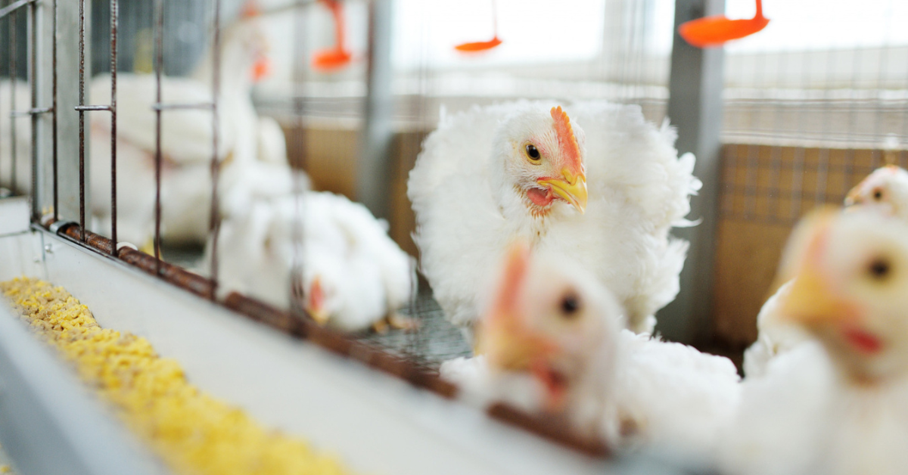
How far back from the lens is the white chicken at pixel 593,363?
59.3 centimetres
